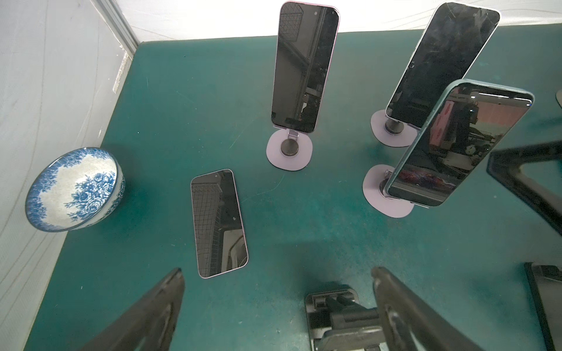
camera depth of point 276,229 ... 0.298 m
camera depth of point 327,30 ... 0.194 m
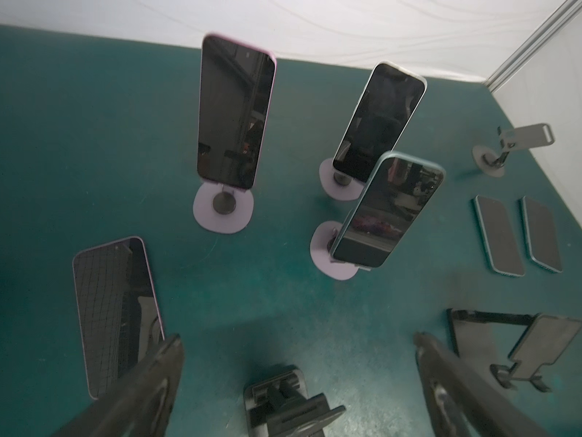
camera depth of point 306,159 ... 0.424 m
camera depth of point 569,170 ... 0.574 m
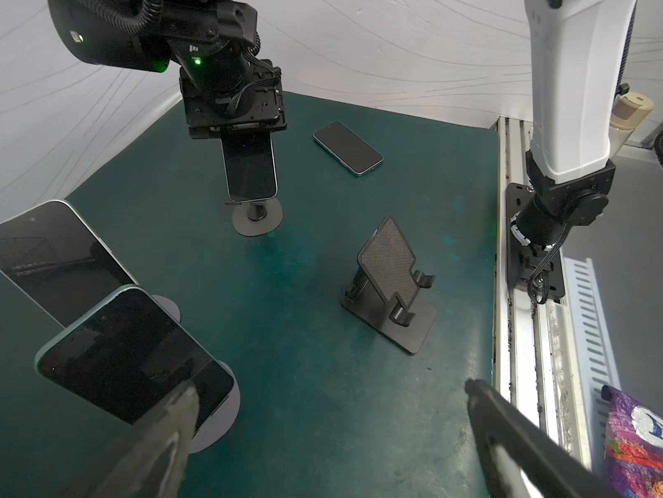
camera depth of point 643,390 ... 0.318 m
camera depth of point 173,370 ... 0.232 m
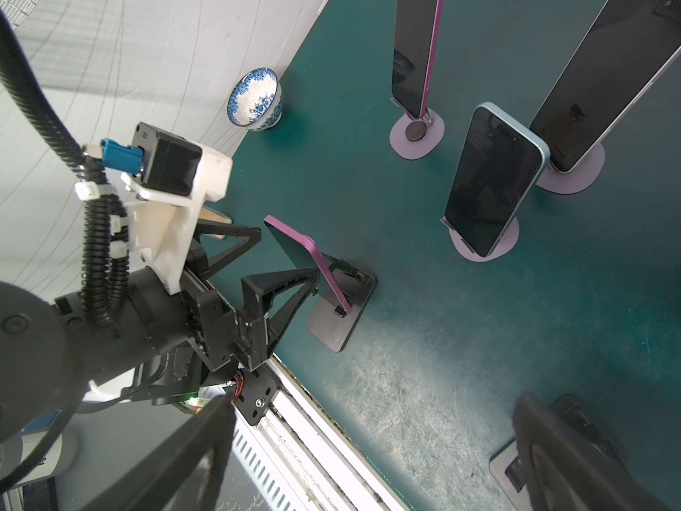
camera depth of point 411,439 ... 0.344 m
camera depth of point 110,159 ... 0.163 m
